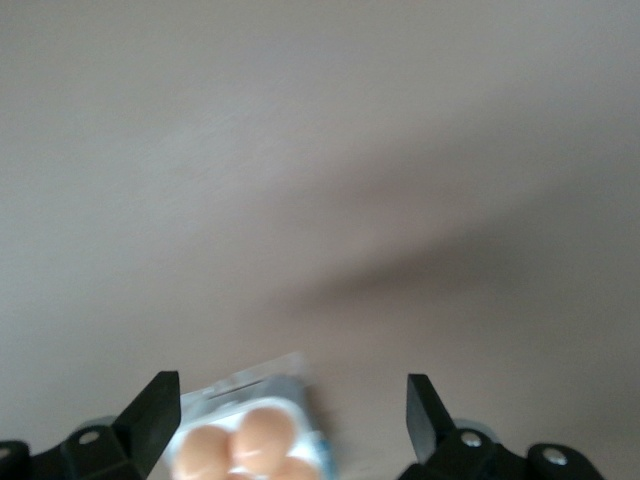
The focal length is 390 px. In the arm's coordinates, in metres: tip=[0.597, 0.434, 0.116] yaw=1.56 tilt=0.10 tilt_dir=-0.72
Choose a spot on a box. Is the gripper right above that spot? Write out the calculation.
Box: at (299, 400)
Going straight down, the gripper lands at: (315, 294)
Offset right in the picture: about -0.012 m
Offset up in the picture: about -0.077 m
Picture right, in the arm's axes = (cos(yaw), sin(yaw)) = (cos(1.56), sin(1.56)) = (0.011, 1.000)
Picture up, in the arm's axes = (-sin(yaw), cos(yaw)) = (-1.000, 0.011)
Move = offset right * picture right + offset up * picture up = -0.012 * (0.011, 1.000) + (-0.077) * (-1.000, 0.011) = (0.077, -0.013) m
Target = tip + move = (0.597, 0.434) + (0.077, -0.013) = (0.674, 0.421) m
Length of the move = sqrt(0.077^2 + (-0.013)^2) = 0.078 m
Lined up (within 0.02 m)? 0.078 >= 0.02, so no
